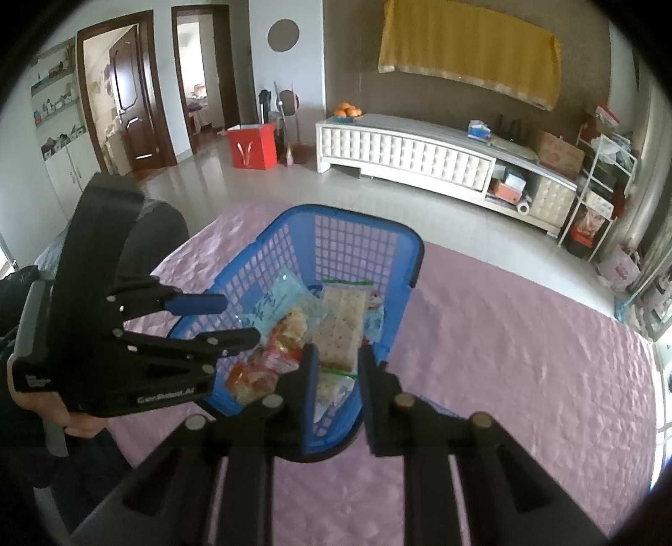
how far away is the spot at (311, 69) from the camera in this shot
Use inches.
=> 55.4 in.
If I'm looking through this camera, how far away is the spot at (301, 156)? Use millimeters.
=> 1873 mm.
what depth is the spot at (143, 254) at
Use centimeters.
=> 59.4 cm.
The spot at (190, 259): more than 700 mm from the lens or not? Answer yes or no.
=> No.
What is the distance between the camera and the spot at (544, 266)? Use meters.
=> 1.062 m.
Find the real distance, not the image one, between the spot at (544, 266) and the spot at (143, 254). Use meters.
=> 1.755 m.
